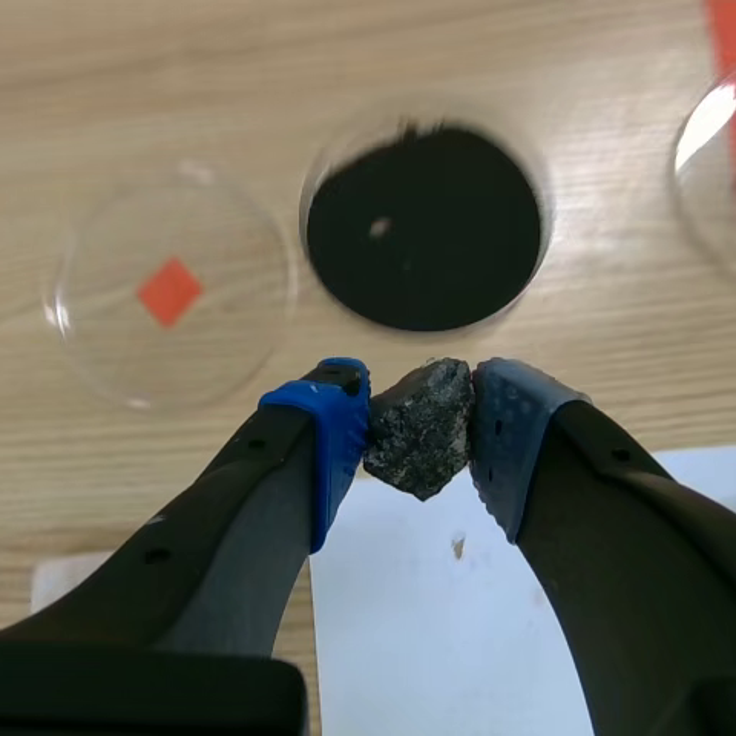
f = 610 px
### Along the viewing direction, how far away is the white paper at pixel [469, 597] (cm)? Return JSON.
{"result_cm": 19.6}

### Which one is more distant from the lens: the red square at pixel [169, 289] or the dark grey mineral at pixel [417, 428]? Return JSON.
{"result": "red square"}

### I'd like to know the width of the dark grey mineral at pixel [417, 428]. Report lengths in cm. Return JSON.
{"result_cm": 2.3}

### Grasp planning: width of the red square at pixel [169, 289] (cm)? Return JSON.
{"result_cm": 2.0}

